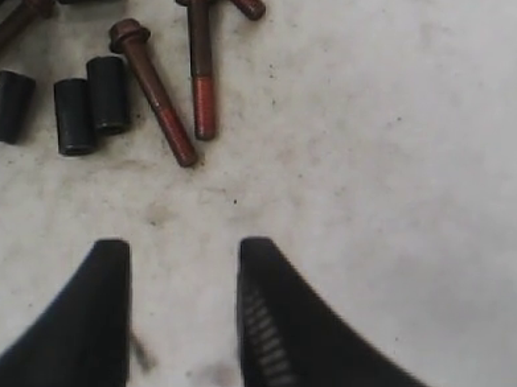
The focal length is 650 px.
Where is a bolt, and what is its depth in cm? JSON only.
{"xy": [128, 36], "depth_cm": 29.8}
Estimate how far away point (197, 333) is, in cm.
26.8
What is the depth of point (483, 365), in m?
0.232
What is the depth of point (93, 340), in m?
0.082
